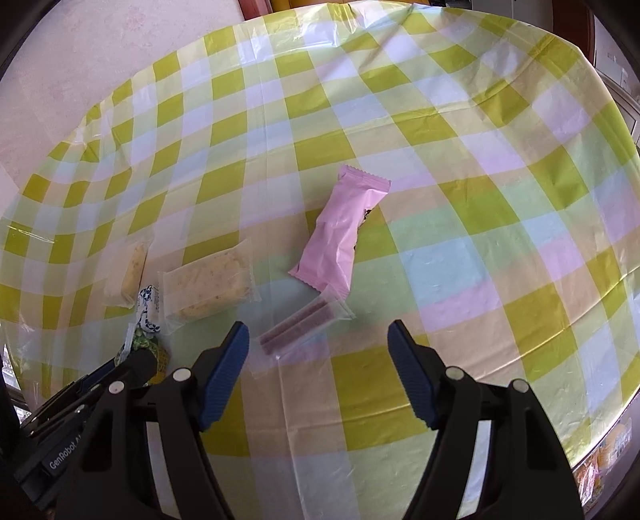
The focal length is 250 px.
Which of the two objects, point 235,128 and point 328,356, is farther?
point 235,128

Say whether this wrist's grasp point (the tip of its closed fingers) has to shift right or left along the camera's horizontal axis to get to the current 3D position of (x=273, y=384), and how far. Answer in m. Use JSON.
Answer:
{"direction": "left", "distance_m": 0.028}

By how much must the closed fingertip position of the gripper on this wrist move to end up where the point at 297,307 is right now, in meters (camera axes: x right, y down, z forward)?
(-0.014, -0.010, 0.020)

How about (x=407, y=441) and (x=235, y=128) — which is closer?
(x=407, y=441)

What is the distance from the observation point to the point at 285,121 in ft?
0.890

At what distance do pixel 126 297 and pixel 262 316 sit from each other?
0.433 ft

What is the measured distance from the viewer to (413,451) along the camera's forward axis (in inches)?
3.71

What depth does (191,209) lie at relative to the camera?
8.92 inches

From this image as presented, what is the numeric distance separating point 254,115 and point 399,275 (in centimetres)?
29.0

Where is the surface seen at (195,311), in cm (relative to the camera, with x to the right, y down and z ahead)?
(-8.3, 3.2, 14.8)

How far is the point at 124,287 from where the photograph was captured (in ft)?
0.542

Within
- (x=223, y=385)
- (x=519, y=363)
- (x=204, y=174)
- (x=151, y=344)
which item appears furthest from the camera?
(x=204, y=174)

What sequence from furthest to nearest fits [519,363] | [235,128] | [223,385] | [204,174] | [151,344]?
[235,128] → [204,174] → [151,344] → [519,363] → [223,385]

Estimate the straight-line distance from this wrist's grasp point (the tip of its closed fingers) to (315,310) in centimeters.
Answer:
1.2

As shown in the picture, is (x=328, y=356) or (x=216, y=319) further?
(x=216, y=319)

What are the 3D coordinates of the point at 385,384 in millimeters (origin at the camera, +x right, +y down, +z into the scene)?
(36, 65, 118)

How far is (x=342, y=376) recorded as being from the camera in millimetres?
124

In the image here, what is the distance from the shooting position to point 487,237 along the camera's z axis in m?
0.148

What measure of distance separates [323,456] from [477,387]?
8.9 cm

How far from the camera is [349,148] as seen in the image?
0.733 feet

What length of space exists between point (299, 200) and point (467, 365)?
6.76 inches

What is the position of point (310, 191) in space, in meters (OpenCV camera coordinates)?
(-0.007, -0.061, 0.202)

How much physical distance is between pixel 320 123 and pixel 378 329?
0.236 m

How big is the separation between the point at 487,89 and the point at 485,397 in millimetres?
317

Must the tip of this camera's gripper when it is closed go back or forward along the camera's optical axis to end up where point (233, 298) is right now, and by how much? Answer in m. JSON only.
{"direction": "forward", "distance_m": 0.021}

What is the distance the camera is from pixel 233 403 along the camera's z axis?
0.125 meters

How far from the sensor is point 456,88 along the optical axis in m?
0.212
